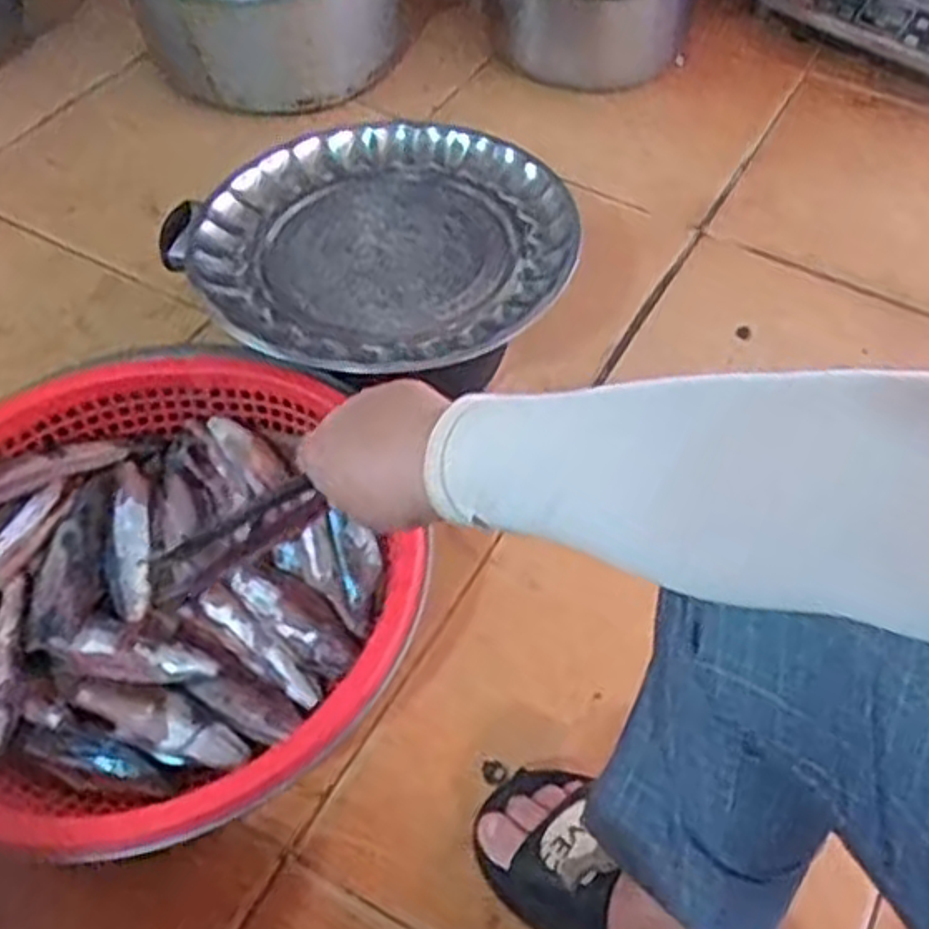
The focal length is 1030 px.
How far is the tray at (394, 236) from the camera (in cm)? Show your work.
Edges: (157, 241), (581, 254)
Real size ≈ 37.6 cm
Size in pixels = √((581 - 157)² + (254 - 241)²) = 424 px
Depth = focal length × real size / size in pixels = 1030 × 37.6 / 424 = 91.3 cm
